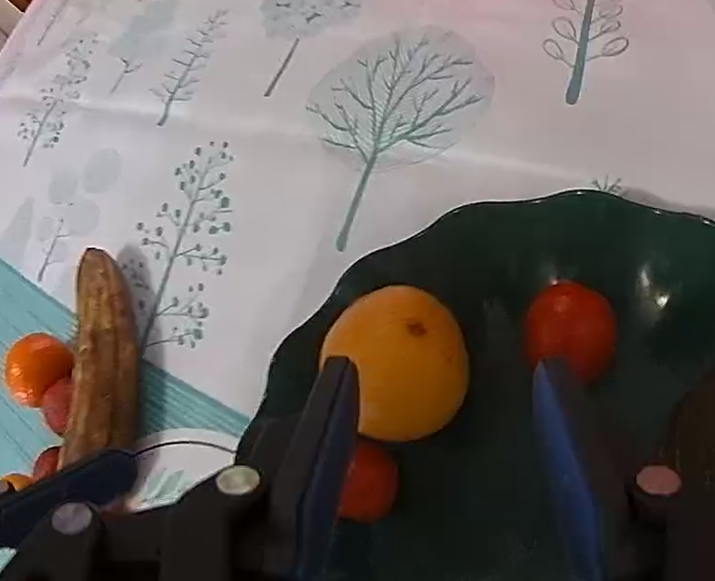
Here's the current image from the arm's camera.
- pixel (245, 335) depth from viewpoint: 10.8 inches
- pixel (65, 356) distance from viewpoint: 11.9 inches
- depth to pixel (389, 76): 11.1 inches
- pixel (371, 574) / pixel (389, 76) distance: 9.3 inches
